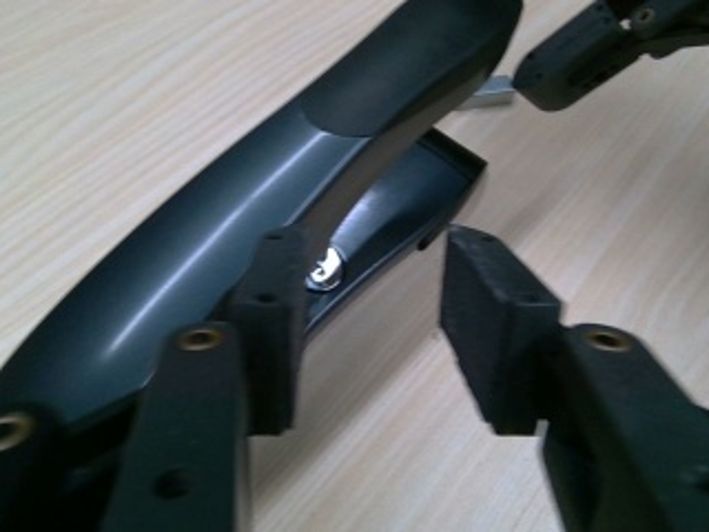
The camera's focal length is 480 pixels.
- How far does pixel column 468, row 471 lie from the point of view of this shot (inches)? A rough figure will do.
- 7 inches
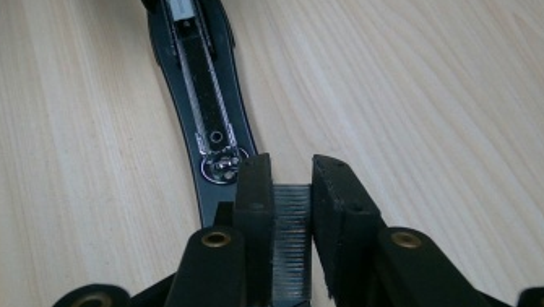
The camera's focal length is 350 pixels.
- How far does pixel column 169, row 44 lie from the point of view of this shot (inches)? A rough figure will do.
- 9 inches
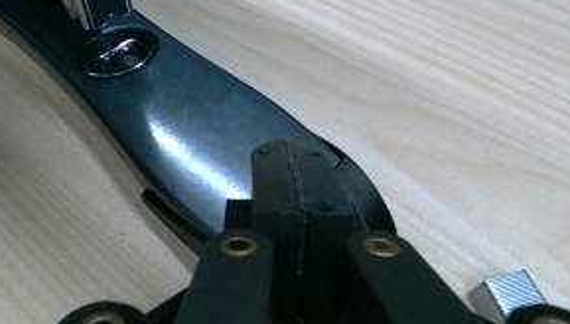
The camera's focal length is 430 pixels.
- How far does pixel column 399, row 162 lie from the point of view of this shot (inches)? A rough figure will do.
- 6 inches
